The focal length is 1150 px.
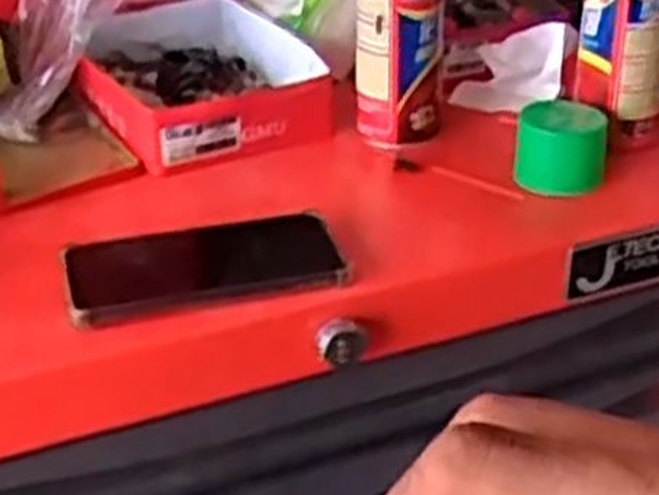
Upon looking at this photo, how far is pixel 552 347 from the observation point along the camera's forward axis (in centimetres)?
80.3

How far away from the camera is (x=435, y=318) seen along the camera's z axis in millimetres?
735

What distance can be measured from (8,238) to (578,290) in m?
0.38

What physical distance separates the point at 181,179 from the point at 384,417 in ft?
0.72

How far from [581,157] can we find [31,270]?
371 mm

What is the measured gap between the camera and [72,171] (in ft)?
2.80

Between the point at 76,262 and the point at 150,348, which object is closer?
the point at 150,348

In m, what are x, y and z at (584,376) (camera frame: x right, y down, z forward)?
(0.189, 0.096, 0.845)

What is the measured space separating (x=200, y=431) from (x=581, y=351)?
11.23 inches

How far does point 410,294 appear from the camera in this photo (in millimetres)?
716

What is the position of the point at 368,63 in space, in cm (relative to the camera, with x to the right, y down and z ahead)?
(2.9, -13.6, 84.3)

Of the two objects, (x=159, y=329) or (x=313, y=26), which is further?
(x=313, y=26)

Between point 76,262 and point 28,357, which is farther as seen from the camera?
point 76,262

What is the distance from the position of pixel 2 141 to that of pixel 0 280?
174mm

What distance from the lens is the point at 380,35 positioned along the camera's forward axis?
81.4cm

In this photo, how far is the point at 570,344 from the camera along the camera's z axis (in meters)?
0.81

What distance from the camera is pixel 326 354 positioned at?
70.7cm

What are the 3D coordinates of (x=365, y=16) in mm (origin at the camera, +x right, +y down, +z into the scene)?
(26, -167, 824)

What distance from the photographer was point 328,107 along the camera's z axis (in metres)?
0.86

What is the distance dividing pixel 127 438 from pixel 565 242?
0.30 metres

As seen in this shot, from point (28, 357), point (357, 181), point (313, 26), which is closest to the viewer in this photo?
point (28, 357)

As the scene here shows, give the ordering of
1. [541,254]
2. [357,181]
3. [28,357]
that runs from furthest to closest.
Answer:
[357,181], [541,254], [28,357]

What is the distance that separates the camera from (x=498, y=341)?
0.78 m
